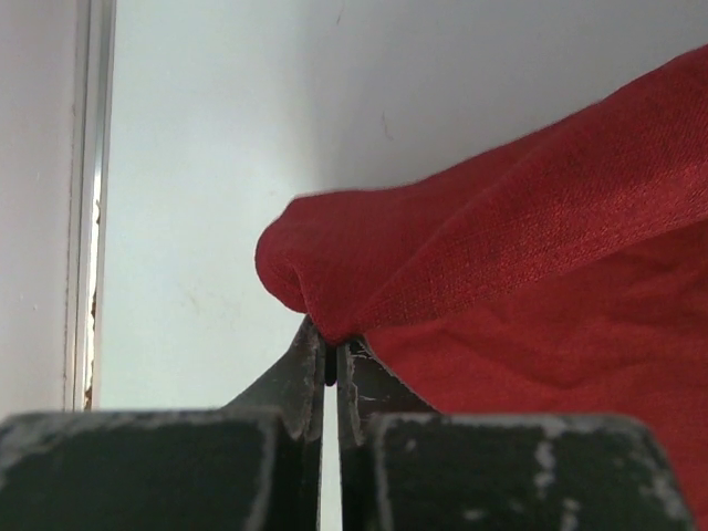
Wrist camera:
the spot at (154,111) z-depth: 13 in
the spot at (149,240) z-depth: 14 in
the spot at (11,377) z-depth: 16 in
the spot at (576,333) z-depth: 12 in
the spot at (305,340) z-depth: 5 in
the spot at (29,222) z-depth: 15 in
